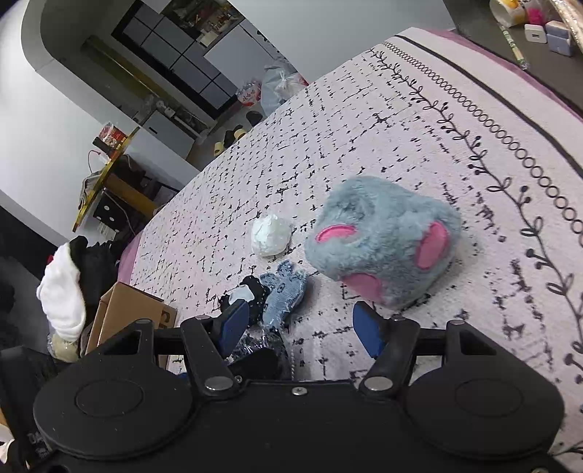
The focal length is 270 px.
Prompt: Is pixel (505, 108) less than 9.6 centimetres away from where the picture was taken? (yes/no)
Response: No.

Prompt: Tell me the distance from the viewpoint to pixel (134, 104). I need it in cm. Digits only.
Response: 249.8

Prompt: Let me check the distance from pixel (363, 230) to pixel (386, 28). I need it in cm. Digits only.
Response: 143.4

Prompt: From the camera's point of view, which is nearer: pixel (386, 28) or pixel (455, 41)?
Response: pixel (455, 41)

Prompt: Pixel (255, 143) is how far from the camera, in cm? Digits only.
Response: 50.1

